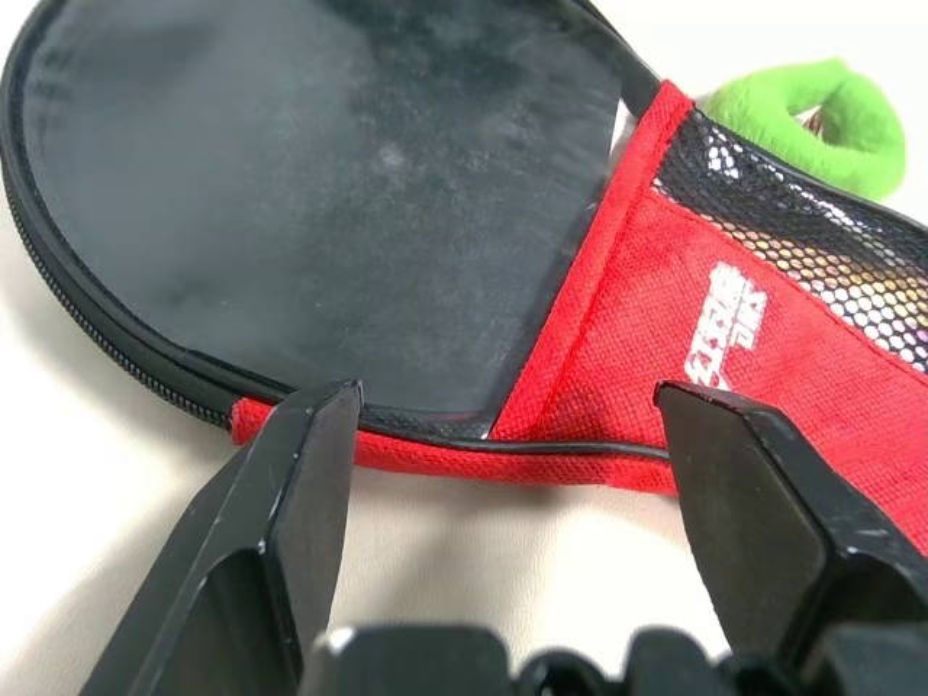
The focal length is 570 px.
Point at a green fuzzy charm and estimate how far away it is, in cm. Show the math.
Pixel: (859, 152)
Endpoints: (751, 75), (905, 163)
Size in the image = sqrt((905 - 751)^2 + (163 - 75)^2) = 177 px
Real size: about 6.2 cm
Distance = focal length * real size / size in the image = 570 * 6.2 / 177 = 20.0 cm
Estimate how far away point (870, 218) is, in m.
0.167
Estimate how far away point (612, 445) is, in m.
0.119
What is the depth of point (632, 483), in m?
0.123
